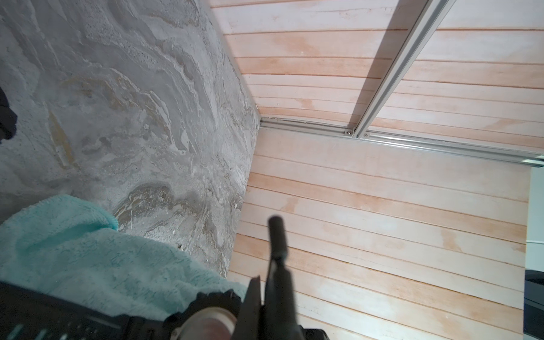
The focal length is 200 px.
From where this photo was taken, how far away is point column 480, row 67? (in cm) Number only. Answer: 43.0
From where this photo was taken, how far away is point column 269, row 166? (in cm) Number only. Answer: 81.8
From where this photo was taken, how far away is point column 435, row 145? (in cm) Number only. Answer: 72.2
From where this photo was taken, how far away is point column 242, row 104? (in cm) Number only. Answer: 56.6
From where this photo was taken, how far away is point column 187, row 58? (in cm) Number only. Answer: 32.5
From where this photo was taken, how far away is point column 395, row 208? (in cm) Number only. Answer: 72.9
